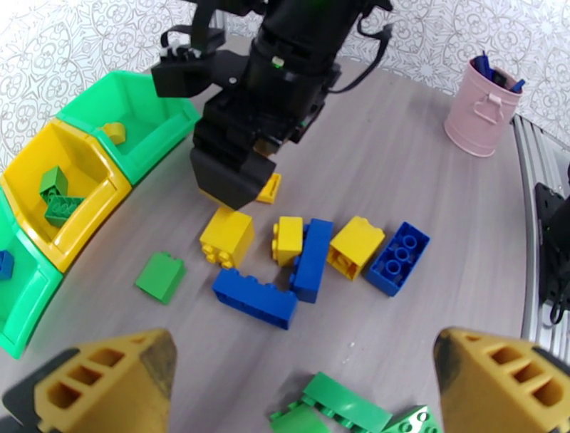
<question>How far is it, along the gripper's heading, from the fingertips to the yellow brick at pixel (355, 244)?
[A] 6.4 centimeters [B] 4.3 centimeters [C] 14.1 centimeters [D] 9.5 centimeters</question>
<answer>[C] 14.1 centimeters</answer>
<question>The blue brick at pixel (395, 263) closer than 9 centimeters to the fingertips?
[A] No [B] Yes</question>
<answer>[A] No</answer>
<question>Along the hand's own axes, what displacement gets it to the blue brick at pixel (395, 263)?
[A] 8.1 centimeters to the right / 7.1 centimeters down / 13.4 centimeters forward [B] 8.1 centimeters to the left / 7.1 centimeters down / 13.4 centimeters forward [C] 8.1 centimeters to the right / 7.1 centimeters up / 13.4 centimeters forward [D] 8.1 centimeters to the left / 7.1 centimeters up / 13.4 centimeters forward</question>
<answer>[A] 8.1 centimeters to the right / 7.1 centimeters down / 13.4 centimeters forward</answer>
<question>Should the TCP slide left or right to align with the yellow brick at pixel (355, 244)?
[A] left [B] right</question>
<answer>[B] right</answer>
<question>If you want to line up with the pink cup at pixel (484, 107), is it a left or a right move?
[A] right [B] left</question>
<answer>[A] right</answer>
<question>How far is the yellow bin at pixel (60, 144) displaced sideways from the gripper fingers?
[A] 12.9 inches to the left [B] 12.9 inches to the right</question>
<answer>[A] 12.9 inches to the left</answer>
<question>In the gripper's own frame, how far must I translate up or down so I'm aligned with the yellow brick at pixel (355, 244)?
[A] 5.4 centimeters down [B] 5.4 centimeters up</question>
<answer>[A] 5.4 centimeters down</answer>
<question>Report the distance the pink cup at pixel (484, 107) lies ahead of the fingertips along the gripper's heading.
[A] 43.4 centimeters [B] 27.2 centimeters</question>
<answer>[B] 27.2 centimeters</answer>
